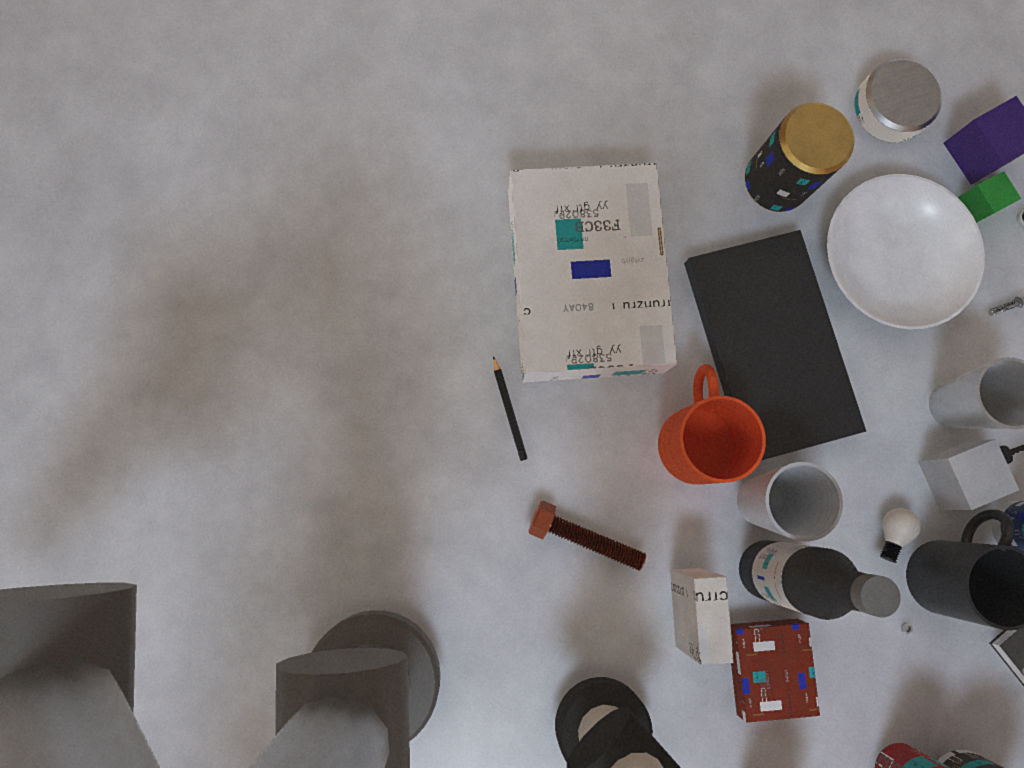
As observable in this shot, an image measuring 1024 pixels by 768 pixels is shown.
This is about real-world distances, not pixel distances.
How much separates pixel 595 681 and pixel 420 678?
169mm

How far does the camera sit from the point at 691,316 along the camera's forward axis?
0.853m

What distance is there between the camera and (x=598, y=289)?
0.791 metres

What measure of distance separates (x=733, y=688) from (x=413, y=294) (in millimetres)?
518

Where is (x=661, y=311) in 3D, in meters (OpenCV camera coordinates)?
(0.148, -0.072, 0.790)

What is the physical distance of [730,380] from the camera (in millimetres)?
822

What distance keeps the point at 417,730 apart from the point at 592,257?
1.588 feet

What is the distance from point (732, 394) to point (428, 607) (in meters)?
0.377

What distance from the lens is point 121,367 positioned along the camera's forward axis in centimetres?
81.7

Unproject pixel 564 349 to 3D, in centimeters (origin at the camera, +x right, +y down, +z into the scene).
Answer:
(5.1, -3.4, 78.0)

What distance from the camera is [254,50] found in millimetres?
874

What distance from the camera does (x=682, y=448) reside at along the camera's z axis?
74.0 centimetres

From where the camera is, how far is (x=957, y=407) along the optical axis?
793 millimetres

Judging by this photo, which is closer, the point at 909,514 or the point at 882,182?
the point at 909,514

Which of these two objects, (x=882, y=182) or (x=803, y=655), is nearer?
(x=803, y=655)

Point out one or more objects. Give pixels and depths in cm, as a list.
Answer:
- bolt [583, 537]: 79.2 cm
- cup [995, 394]: 81.5 cm

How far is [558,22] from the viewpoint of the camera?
0.895m

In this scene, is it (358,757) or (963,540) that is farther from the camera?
(963,540)
